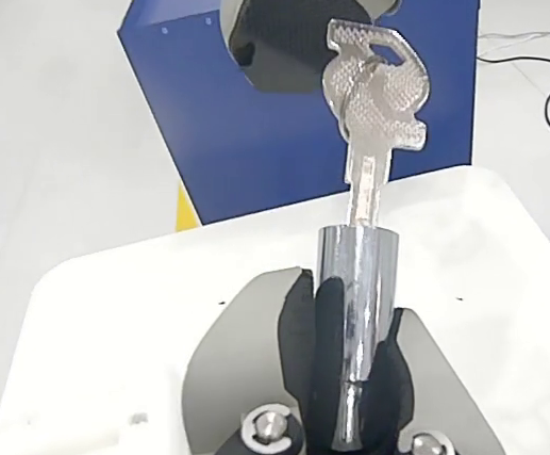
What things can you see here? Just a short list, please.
Key, metal cylinder, gripper fingers, white surface, blue object

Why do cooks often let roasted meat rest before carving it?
Resting helps the meat keep more of its juices when it is cut.

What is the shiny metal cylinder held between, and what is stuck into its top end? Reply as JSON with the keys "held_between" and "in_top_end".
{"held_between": "gripper fingers", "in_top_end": "key"}

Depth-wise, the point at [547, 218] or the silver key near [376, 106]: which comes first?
The silver key near [376, 106] is nearer.

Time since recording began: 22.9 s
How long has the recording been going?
22.9 s

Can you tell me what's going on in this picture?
A gripper holds a shiny metal cylinder with a silver key in its end, above a white surface with a blue object behind it.

